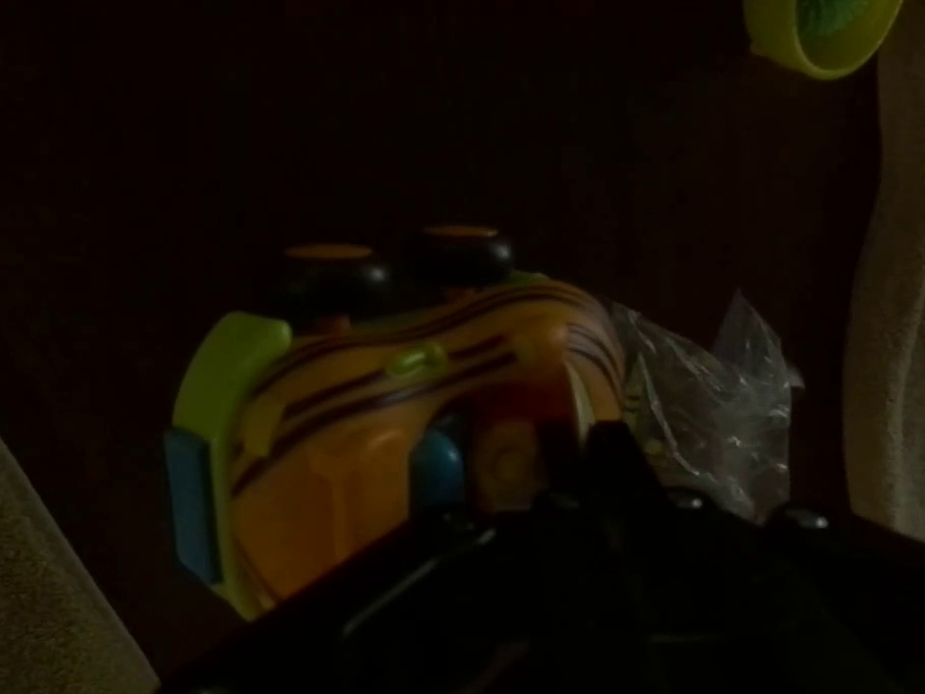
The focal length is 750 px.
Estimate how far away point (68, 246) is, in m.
0.22
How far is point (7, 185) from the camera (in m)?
0.20
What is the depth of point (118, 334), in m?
0.23
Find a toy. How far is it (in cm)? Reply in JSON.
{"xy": [820, 37], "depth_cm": 27.1}
